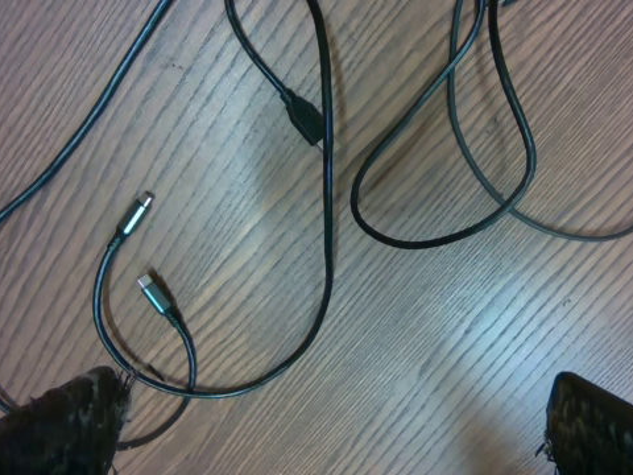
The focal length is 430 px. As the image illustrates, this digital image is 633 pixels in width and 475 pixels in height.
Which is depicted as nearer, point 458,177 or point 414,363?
point 458,177

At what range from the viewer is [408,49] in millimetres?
259

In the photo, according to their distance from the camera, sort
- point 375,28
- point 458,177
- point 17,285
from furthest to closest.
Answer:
point 17,285, point 458,177, point 375,28

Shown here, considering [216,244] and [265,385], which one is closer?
[216,244]

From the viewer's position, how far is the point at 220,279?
300 mm

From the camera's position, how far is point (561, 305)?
303 mm

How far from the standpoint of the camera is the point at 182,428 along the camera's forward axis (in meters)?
0.332

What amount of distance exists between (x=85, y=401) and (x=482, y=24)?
278mm

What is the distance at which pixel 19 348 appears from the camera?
12.38 inches

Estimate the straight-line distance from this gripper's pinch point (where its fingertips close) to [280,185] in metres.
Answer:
0.202

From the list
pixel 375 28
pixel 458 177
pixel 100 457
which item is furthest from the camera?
pixel 458 177

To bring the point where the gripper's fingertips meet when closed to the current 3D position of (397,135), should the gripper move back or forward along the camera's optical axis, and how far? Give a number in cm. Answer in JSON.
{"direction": "forward", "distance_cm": 17.7}

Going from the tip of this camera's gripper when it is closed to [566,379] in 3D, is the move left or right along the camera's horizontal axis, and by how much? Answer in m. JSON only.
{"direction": "right", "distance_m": 0.047}

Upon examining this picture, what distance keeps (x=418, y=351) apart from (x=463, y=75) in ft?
0.637

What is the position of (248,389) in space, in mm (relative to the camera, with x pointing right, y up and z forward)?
(-50, -113, 320)

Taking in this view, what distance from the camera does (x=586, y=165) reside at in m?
0.277

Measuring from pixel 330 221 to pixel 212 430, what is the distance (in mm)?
188

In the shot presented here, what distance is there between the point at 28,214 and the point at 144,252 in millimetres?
77

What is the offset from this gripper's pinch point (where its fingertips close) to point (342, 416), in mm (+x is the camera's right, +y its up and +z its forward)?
(14, -103, 234)

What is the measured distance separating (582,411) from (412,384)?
0.834 ft

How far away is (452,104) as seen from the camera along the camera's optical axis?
0.873 ft

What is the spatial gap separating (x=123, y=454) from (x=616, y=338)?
15.33 inches

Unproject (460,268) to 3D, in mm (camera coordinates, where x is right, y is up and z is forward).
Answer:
(102, -22, 297)

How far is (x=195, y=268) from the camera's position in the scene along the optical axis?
298 millimetres

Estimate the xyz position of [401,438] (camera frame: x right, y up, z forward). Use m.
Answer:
(0.068, -0.159, 0.334)

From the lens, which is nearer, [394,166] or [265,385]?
[394,166]

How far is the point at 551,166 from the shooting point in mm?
277
